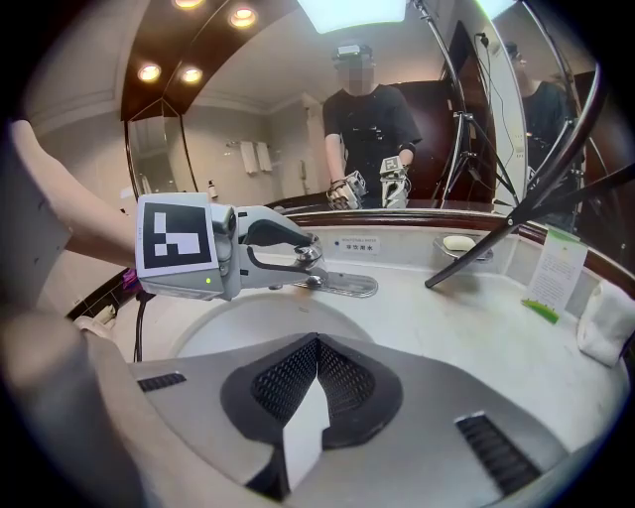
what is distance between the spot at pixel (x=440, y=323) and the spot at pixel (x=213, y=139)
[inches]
I get 76.6 inches.
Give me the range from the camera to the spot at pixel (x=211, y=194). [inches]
Looks like 45.5 inches.
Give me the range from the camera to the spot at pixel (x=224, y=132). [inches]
It's about 44.5 inches away.
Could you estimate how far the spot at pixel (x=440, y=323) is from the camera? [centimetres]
18.3 centimetres, roughly.
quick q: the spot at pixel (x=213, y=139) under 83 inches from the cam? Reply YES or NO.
YES
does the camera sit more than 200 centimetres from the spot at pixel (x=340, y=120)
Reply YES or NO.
NO
